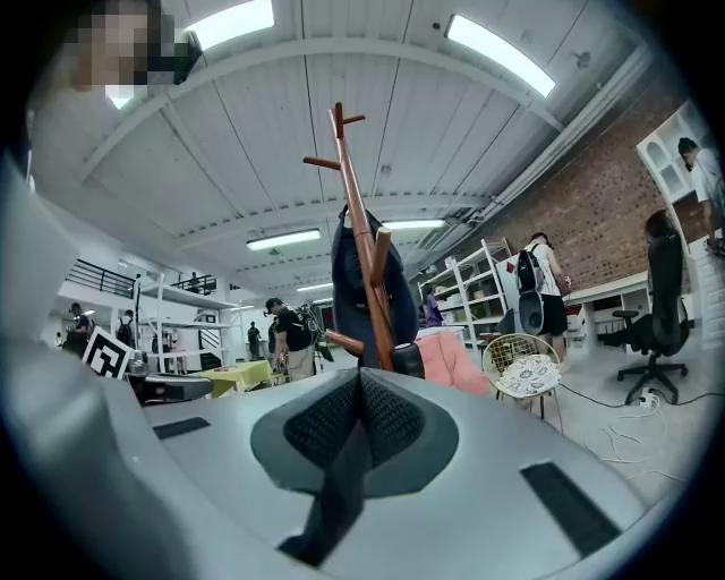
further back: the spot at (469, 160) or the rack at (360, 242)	The spot at (469, 160)
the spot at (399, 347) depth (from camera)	0.7 feet
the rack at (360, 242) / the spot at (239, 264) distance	14.5 feet
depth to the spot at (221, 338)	10.6 feet
